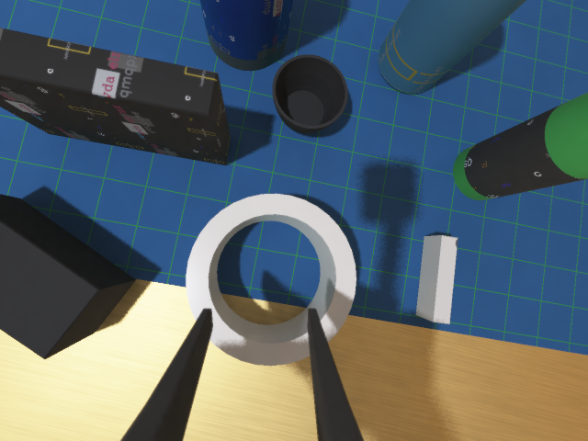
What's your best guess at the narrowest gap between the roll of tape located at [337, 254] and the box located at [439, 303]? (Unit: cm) 6.5 cm.
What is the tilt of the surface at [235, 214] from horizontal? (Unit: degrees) 0 degrees.
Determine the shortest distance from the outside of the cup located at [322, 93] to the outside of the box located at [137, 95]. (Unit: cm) 3.3 cm.
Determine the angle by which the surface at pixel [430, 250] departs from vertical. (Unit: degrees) 0 degrees.
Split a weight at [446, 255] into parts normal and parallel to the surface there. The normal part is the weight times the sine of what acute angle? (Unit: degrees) 90 degrees.
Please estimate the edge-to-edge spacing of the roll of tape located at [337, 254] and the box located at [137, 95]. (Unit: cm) 3.5 cm.
